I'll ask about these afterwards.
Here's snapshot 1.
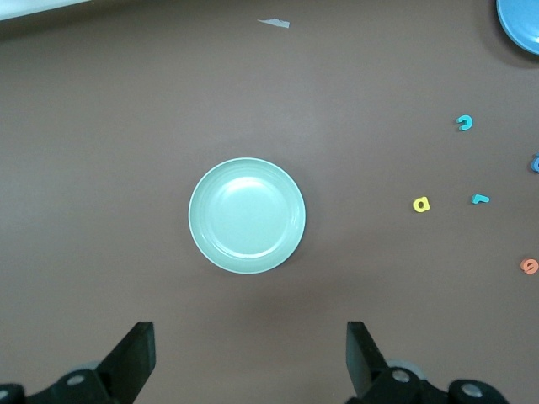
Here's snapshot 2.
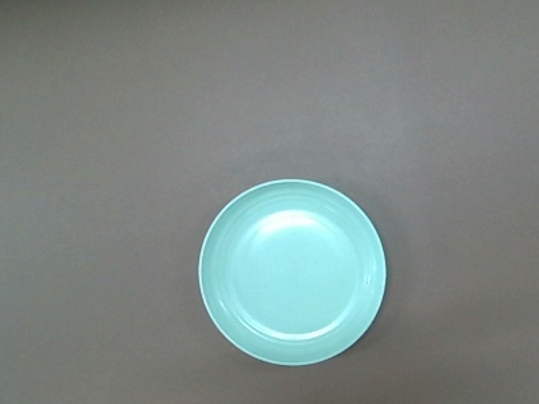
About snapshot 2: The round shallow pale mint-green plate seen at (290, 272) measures 7.9 in across.
